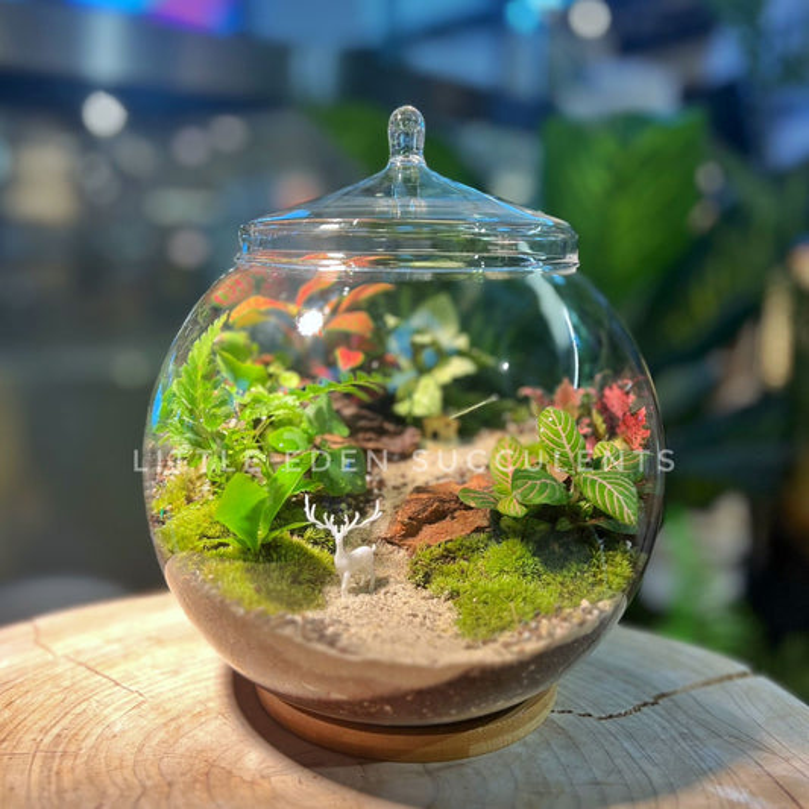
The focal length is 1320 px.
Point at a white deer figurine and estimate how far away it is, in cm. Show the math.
Pixel: (340, 554)
Edges: (307, 495), (369, 591)
Size in the image = √((369 − 307)² + (591 − 495)²) = 114 px
Actual size ≈ 4.3 cm
Distance = focal length × actual size ÷ size in the image = 1320 × 4.3 ÷ 114 = 49.8 cm
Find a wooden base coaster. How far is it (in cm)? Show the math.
Pixel: (409, 735)
Edges: (275, 720), (545, 717)
Size in the image = √((545 − 275)² + (720 − 717)²) = 270 px
Actual size ≈ 10.7 cm
Distance = focal length × actual size ÷ size in the image = 1320 × 10.7 ÷ 270 = 52.3 cm
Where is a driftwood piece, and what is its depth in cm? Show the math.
Pixel: (436, 515)
Edges: (386, 531), (489, 481)
Size in the image = √((489 − 386)² + (531 − 481)²) = 114 px
Actual size ≈ 4.5 cm
Distance = focal length × actual size ÷ size in the image = 1320 × 4.5 ÷ 114 = 52.1 cm
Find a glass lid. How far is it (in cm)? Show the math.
Pixel: (410, 222)
Edges: (246, 225), (574, 231)
Size in the image = √((574 − 246)² + (231 − 225)²) = 328 px
Actual size ≈ 12.9 cm
Distance = focal length × actual size ÷ size in the image = 1320 × 12.9 ÷ 328 = 51.9 cm
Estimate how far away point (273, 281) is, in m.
0.554
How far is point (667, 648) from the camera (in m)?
0.640
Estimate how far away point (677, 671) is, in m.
0.610
